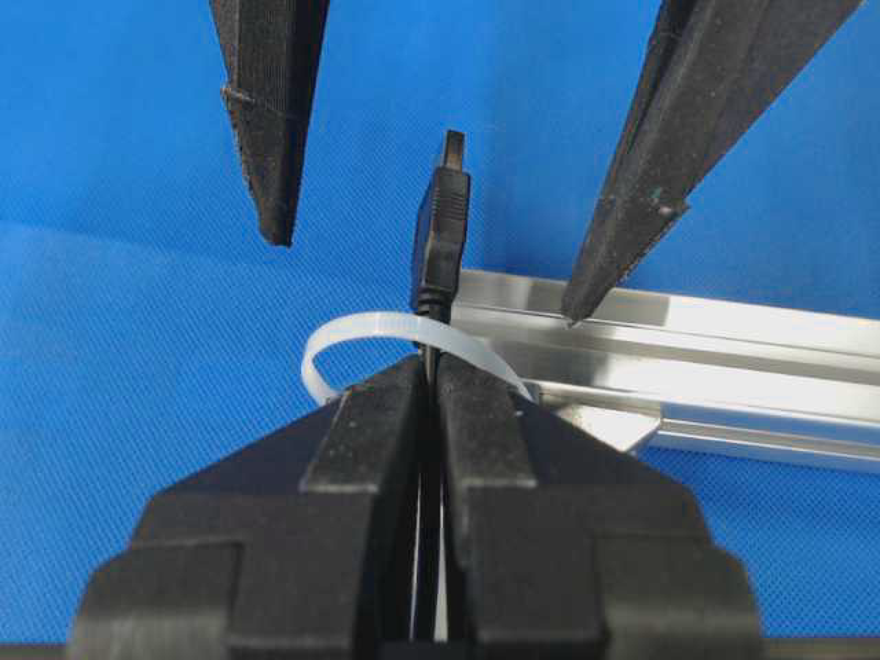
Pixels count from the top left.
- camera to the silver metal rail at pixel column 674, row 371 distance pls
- 208 mm
